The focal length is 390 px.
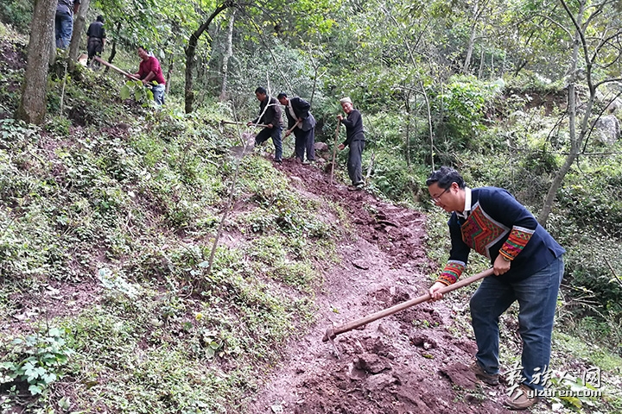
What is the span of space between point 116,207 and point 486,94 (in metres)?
11.4

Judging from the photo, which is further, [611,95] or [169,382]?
[611,95]

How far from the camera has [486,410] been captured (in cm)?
308

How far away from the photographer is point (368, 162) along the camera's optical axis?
38.3 feet

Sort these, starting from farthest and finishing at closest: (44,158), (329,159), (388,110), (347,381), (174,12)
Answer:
(388,110) > (329,159) > (174,12) > (44,158) > (347,381)

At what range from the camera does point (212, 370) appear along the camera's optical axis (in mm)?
3043

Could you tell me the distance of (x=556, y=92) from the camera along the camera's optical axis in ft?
48.3

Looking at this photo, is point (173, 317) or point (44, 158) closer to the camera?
point (173, 317)

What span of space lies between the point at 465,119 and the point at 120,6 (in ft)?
30.7

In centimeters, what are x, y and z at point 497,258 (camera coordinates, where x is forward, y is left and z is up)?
(307, -147, -41)

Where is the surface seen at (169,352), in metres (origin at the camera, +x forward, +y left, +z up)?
(3.00, 1.09, -1.13)

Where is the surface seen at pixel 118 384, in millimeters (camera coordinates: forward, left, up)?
(2559, 1267, -1171)

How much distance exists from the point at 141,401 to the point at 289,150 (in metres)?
9.57

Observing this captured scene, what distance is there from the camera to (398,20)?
905 cm

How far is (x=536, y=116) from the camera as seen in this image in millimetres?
12984

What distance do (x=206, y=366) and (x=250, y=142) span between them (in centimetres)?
623

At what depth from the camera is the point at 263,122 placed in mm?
9078

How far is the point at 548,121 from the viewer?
12.6 m

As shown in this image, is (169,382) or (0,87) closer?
(169,382)

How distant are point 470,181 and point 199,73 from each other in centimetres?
1080

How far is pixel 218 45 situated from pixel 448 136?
31.5ft

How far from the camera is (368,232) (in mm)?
7254

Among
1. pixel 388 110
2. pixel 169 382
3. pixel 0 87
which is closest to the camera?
pixel 169 382
